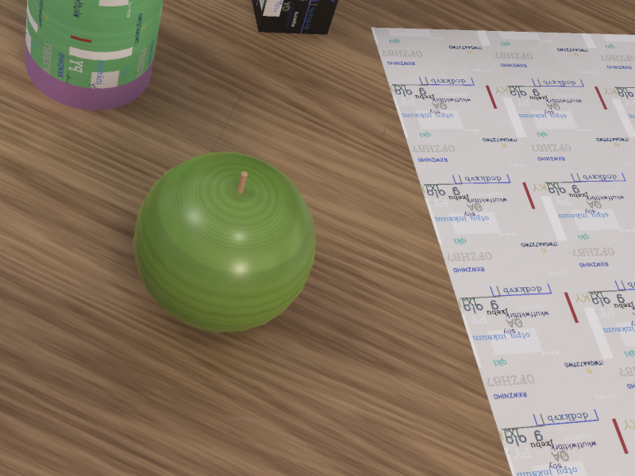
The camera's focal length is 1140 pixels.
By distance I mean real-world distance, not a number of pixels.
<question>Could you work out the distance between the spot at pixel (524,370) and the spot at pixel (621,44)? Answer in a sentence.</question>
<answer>A straight line from the spot at pixel (524,370) to the spot at pixel (621,44) would be 24.2 centimetres long.</answer>
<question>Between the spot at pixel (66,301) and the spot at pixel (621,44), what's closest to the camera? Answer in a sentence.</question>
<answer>Between the spot at pixel (66,301) and the spot at pixel (621,44), the one that comes first in depth is the spot at pixel (66,301).</answer>
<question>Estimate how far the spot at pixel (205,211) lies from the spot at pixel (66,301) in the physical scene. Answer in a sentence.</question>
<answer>The real-world distance between the spot at pixel (66,301) and the spot at pixel (205,211) is approximately 8.1 centimetres.</answer>
